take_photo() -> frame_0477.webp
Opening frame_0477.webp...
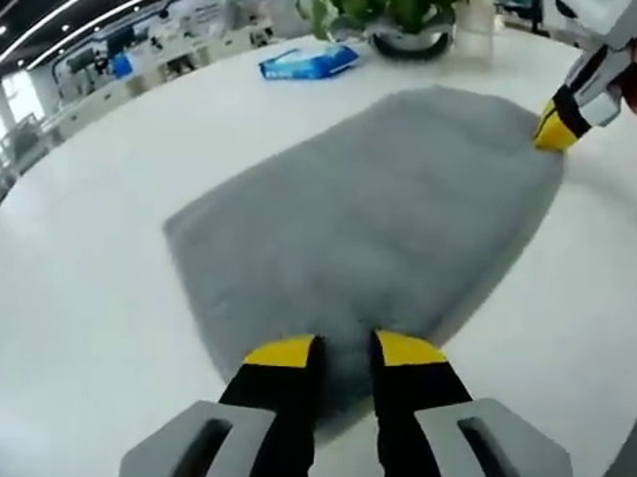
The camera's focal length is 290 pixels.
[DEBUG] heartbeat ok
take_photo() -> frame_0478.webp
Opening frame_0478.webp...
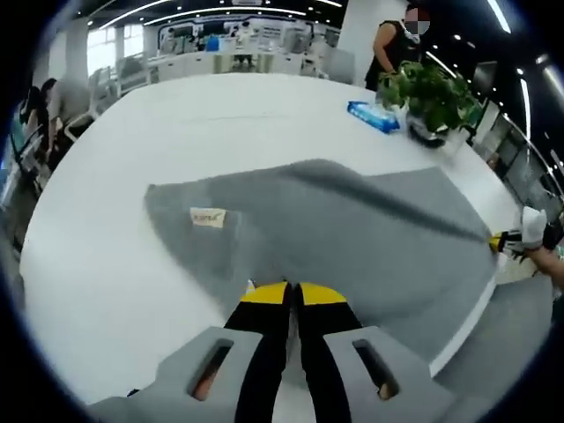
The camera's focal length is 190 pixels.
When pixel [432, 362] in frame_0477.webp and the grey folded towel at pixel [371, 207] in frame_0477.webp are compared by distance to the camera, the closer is pixel [432, 362] in frame_0477.webp.
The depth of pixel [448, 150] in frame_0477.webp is 19.9 cm.
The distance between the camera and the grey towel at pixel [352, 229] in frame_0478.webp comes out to 22.8 cm.
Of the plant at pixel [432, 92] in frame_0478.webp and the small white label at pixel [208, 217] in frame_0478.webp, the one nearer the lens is the small white label.
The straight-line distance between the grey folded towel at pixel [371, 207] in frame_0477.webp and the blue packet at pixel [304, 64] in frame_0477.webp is 37.5 cm.
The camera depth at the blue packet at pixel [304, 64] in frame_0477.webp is 42.2 cm.
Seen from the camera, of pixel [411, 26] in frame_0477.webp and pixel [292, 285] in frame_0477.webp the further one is pixel [411, 26] in frame_0477.webp.
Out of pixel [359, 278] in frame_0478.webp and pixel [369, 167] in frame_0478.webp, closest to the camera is pixel [359, 278] in frame_0478.webp.
